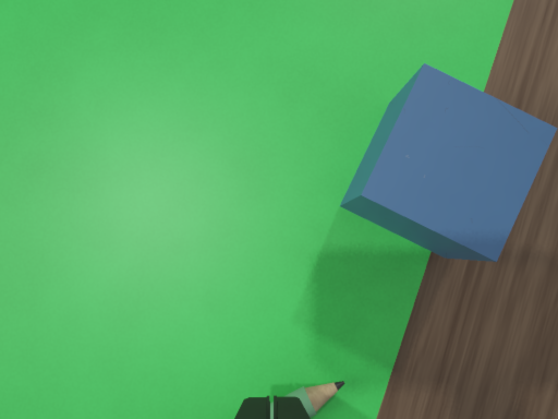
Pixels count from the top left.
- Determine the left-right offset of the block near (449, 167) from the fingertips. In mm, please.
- Should be 39 mm to the right.
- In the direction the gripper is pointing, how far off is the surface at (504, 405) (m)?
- Something like 0.021 m.
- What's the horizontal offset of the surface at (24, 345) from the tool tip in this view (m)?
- Should be 0.067 m to the left.
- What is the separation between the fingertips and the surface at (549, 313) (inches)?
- Something like 3.3 in.
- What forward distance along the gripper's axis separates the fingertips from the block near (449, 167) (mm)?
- The block near (449, 167): 7 mm.
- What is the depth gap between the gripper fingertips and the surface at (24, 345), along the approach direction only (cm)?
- About 2.5 cm, forward only.
